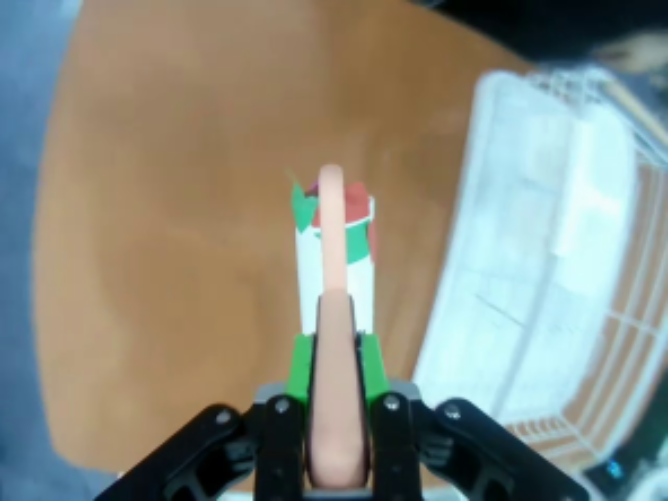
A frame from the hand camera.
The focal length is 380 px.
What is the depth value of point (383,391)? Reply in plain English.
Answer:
The depth is 11 centimetres.
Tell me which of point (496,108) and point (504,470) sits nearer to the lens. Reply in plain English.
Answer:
Going with point (504,470).
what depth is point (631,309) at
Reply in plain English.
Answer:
The camera is 53 centimetres from point (631,309).
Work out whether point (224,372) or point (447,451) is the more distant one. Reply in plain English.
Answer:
It would be point (224,372).
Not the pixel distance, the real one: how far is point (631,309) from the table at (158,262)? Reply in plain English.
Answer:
Just about 73 centimetres.
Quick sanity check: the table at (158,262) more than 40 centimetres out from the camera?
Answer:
no
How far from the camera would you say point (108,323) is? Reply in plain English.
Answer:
Looks like 32 centimetres.
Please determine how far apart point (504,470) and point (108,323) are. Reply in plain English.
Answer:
My estimate is 35 centimetres.
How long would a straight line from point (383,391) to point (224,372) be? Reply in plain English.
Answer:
It comes to 29 centimetres.
